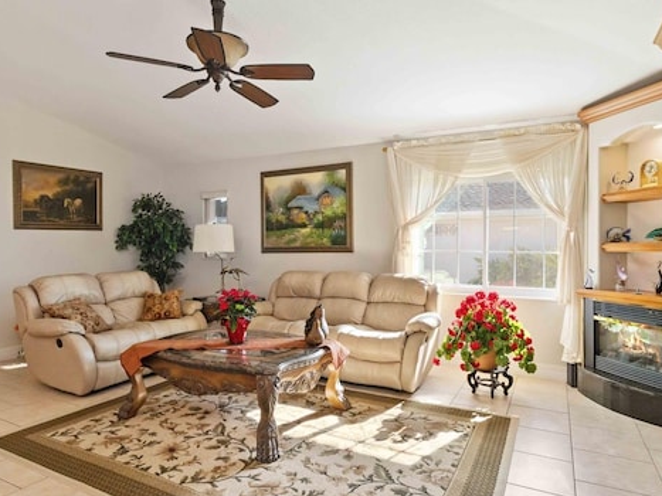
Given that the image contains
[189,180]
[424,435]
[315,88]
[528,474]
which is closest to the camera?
[528,474]

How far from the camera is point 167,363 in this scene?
9.45 ft

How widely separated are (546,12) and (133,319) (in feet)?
15.1

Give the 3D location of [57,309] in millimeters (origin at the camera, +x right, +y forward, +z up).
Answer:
(-2506, 3911, -569)

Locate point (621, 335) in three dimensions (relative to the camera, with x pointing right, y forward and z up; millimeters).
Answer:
(2302, 3315, -692)

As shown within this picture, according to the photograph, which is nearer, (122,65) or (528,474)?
(528,474)

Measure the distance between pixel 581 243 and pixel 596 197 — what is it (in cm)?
46

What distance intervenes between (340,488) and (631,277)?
120 inches

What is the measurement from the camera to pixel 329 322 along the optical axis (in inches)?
176

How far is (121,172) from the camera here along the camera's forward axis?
590 cm

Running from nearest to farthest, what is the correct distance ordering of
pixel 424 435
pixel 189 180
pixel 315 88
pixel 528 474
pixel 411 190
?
1. pixel 528 474
2. pixel 424 435
3. pixel 315 88
4. pixel 411 190
5. pixel 189 180

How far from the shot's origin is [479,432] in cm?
279

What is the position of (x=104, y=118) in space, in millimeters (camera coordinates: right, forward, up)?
(-2683, 5094, 1533)

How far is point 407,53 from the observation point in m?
3.14

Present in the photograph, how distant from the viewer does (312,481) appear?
223cm

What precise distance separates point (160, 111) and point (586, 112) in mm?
4232

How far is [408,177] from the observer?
4604 mm

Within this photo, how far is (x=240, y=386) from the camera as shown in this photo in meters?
2.61

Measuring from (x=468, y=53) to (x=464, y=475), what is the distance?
2753 mm

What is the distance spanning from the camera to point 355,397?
136 inches

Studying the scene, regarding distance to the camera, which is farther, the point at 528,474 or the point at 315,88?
the point at 315,88

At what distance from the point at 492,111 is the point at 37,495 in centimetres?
427

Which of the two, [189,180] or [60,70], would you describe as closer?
[60,70]
